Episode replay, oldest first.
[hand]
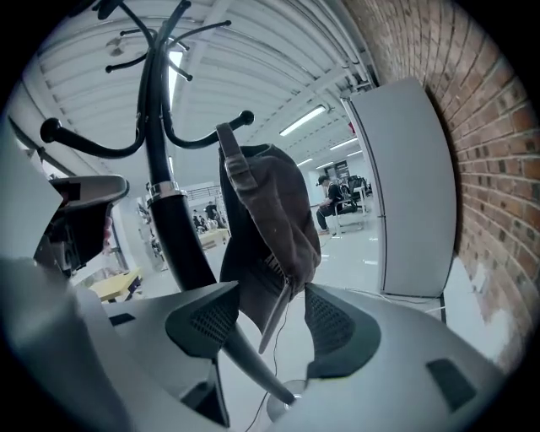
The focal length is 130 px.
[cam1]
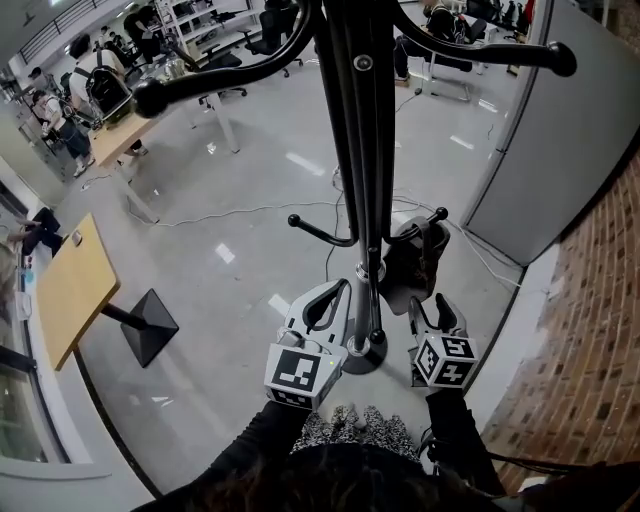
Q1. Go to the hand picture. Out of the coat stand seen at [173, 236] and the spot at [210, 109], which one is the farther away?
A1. spot at [210, 109]

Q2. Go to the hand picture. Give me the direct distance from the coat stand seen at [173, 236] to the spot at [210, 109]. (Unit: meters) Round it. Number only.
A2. 2.8

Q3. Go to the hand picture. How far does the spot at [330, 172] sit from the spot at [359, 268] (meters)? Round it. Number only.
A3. 3.9

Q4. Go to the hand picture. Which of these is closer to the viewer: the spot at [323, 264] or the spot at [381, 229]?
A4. spot at [381, 229]

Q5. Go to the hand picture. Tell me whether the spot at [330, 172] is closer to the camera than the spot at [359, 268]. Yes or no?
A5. no

